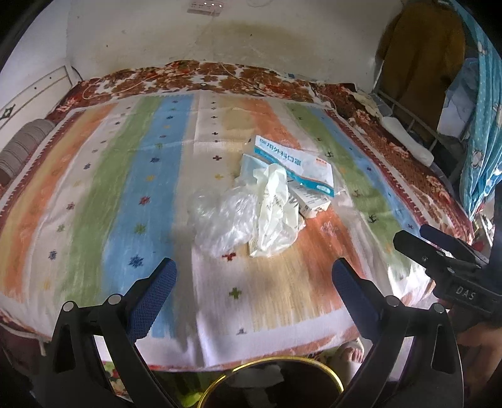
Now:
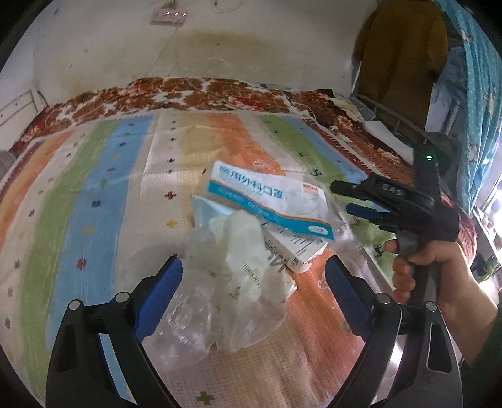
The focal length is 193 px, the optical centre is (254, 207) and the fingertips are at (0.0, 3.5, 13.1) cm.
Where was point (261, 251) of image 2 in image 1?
[285, 190]
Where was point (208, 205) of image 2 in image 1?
[253, 160]
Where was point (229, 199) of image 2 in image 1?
[266, 159]
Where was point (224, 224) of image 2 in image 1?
[264, 171]
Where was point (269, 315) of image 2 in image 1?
[286, 233]
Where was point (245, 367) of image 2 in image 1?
[266, 271]
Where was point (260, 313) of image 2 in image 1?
[280, 230]
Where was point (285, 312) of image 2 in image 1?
[296, 236]
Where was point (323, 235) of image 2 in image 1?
[327, 193]
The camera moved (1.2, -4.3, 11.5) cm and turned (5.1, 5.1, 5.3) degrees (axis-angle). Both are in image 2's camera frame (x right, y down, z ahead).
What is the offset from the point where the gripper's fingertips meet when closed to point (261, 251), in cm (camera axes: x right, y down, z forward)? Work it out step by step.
Same point in image 1: (285, 190)
Lens distortion: small
Corrected for the turn = (285, 190) rotated by (-5.1, -5.1, -5.3) degrees = (267, 205)
Disparity in y = 205 - 251 = -46 px
Pixels from centre = 205 - 207 = -2 px
Depth = (focal length * move down - pixels from centre * move ahead) / disparity = (193 * (-4.3) - (-2) * 11.5) / (-46) = (-829.9 - (-23)) / (-46) = -806.9 / (-46) = 17.5 cm
Right of the camera = (x - centre x) * depth / focal length = (261 - 254) * 17.5 / 193 = 0.6 cm
Down from the camera = (y - centre y) * depth / focal length = (251 - 207) * 17.5 / 193 = 4.0 cm
Offset = (right, down, depth) - fingertips = (0.6, 4.0, 17.5) - (0.0, 3.5, 13.1) = (0.6, 0.5, 4.4) cm
Between the fingers? no
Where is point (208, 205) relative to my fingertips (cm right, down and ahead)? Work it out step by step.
Same point in image 1: (253, 160)
Lens distortion: small
Corrected for the turn = (253, 160) rotated by (-5.1, -5.1, -5.3) degrees = (232, 179)
Disparity in y = 179 - 205 = -26 px
Pixels from centre = 179 - 207 = -28 px
Depth = (focal length * move down - pixels from centre * move ahead) / disparity = (193 * (-4.3) - (-28) * 11.5) / (-26) = (-829.9 - (-322)) / (-26) = -507.9 / (-26) = 19.5 cm
Right of the camera = (x - centre x) * depth / focal length = (208 - 254) * 19.5 / 193 = -4.6 cm
Down from the camera = (y - centre y) * depth / focal length = (205 - 207) * 19.5 / 193 = -0.2 cm
Offset = (right, down, depth) - fingertips = (-4.6, -0.2, 19.5) - (0.0, 3.5, 13.1) = (-4.6, -3.7, 6.4) cm
Between the fingers? no
